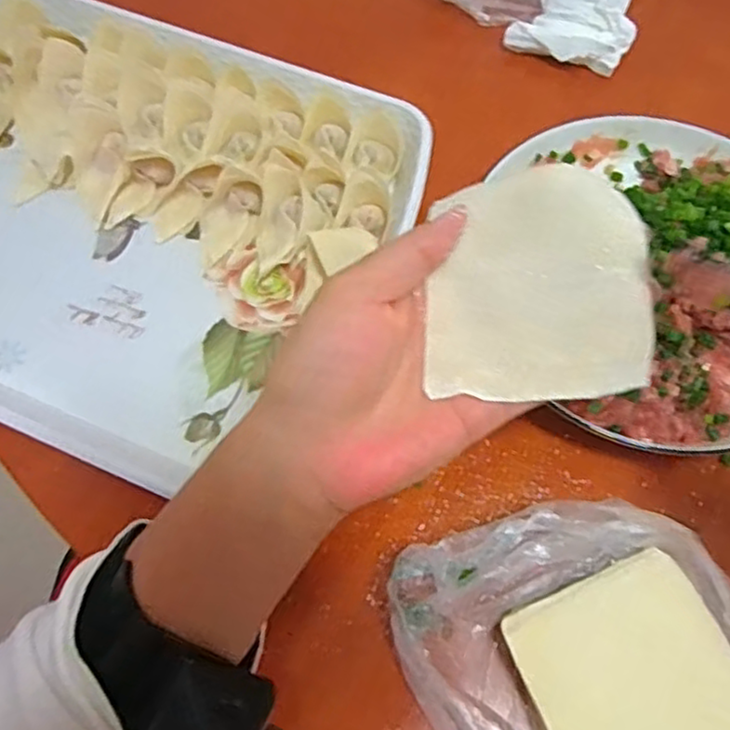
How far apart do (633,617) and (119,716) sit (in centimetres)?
20.2

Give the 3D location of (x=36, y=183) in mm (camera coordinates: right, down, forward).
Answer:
(-188, -104, 394)

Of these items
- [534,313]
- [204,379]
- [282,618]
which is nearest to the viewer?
[534,313]

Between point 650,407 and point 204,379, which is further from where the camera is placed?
point 204,379

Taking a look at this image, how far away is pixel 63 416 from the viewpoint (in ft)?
1.14

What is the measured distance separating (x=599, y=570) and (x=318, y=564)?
12.6 cm

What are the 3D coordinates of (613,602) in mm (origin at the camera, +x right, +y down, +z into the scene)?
(105, 100, 287)

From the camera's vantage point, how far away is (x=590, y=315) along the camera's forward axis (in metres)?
0.24

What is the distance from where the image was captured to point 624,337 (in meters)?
0.24

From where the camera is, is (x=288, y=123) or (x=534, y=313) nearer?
(x=534, y=313)

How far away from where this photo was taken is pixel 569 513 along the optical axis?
0.28 meters

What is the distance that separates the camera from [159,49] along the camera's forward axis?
15.76 inches

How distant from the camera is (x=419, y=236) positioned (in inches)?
9.74

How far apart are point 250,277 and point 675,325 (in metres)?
0.22

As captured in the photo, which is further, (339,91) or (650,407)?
(339,91)

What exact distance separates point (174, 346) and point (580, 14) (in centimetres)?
34.1

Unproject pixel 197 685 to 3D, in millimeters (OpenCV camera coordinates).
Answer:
(-55, 105, 231)

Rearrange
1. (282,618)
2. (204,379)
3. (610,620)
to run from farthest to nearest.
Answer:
(204,379), (282,618), (610,620)

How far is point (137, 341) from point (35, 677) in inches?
6.29

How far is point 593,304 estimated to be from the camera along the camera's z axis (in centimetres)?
24.5

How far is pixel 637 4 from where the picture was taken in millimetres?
467

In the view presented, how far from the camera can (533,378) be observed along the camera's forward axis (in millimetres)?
248
